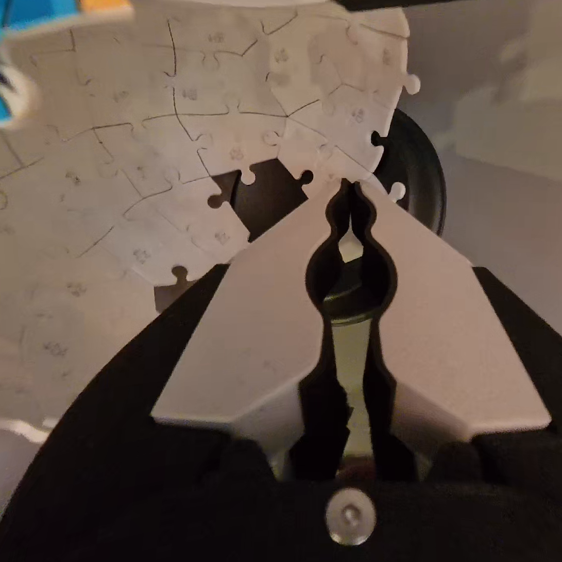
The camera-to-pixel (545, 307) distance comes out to 12.0cm.
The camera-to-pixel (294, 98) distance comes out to 14.6cm.
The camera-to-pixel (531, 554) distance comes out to 4.7cm.
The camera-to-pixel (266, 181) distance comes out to 16.3cm.
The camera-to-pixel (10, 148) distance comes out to 10.9cm.
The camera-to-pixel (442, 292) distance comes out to 8.5cm.
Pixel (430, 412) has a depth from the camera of 6.6cm.
